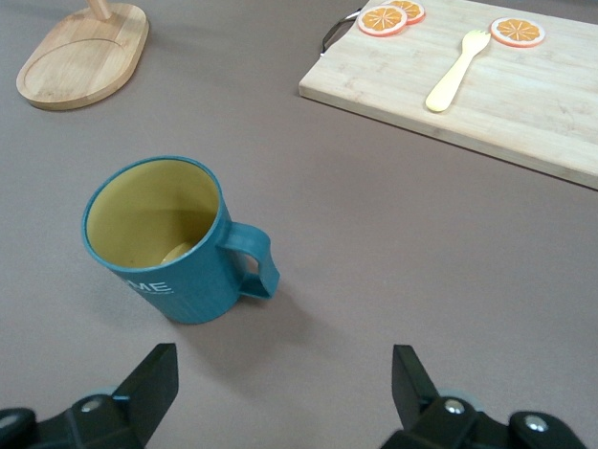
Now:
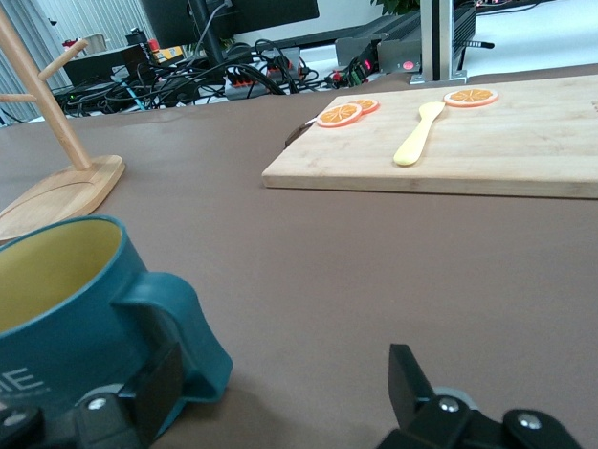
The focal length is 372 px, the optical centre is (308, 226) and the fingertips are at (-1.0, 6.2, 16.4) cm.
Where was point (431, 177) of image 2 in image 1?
[454, 131]
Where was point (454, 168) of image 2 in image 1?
[475, 127]
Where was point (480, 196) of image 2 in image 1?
[489, 158]
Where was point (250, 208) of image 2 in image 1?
[284, 117]
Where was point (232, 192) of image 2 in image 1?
[266, 93]
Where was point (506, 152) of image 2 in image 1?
[526, 119]
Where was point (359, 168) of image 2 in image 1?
[392, 102]
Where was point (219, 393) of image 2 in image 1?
[270, 296]
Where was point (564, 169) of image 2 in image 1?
[565, 154]
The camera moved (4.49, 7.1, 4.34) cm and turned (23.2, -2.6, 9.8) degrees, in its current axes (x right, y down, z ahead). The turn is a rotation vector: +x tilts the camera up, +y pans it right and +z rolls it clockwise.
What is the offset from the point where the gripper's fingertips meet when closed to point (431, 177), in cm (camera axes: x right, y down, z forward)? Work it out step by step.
Match in image 1: (454, 131)
Lens distortion: small
With the camera's turn undone = (454, 131) rotated by (-23.2, 2.6, -9.8) degrees = (463, 258)
Disparity in y = 258 − 177 = 81 px
Pixels from centre = 258 − 226 = 32 px
Depth = (focal length × move down − pixels from centre × move ahead) ÷ disparity = (372 × 7.1 − 32 × 4.34) ÷ 81 = (2641.2 − 138.88) ÷ 81 = 2502.32 ÷ 81 = 30.9 cm
Right of the camera = (x − centre x) × depth ÷ focal length = (431 − 308) × 30.9 ÷ 372 = 10.2 cm
Down from the camera = (y − centre y) × depth ÷ focal length = (177 − 226) × 30.9 ÷ 372 = -4.1 cm
From the fingertips = (right, down, depth) − fingertips = (10.2, -4.1, 30.9) − (-1.0, 6.2, 16.4) = (11.2, -10.3, 14.5) cm
Is that point where the fingertips would close? no
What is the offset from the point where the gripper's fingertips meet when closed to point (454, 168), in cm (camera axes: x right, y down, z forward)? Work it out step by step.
Match in image 1: (475, 127)
Lens distortion: small
With the camera's turn undone = (475, 127) rotated by (-23.2, 2.6, -9.8) degrees = (483, 251)
Disparity in y = 251 − 168 = 83 px
Pixels from centre = 251 − 226 = 25 px
Depth = (focal length × move down − pixels from centre × move ahead) ÷ disparity = (372 × 7.1 − 25 × 4.34) ÷ 83 = (2641.2 − 108.5) ÷ 83 = 2532.7 ÷ 83 = 30.5 cm
Right of the camera = (x − centre x) × depth ÷ focal length = (454 − 308) × 30.5 ÷ 372 = 12.0 cm
Down from the camera = (y − centre y) × depth ÷ focal length = (168 − 226) × 30.5 ÷ 372 = -4.8 cm
From the fingertips = (right, down, depth) − fingertips = (12.0, -4.8, 30.5) − (-1.0, 6.2, 16.4) = (13.0, -11.0, 14.1) cm
Is that point where the fingertips would close? no
